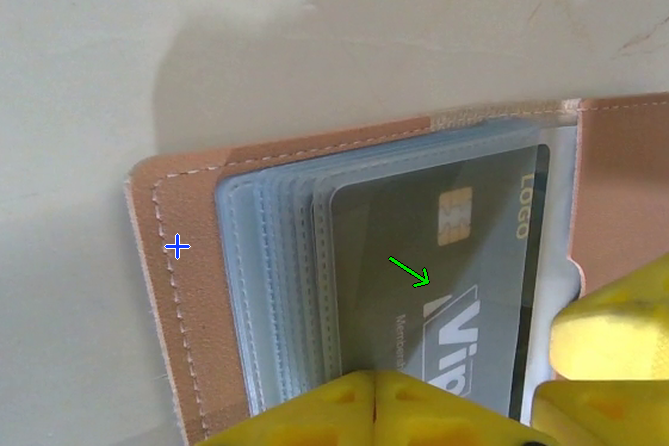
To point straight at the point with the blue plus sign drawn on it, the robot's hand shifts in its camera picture up.
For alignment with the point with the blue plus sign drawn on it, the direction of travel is left.
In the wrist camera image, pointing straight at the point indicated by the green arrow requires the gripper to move up.
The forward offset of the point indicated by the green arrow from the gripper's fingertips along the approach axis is 0.010 m.
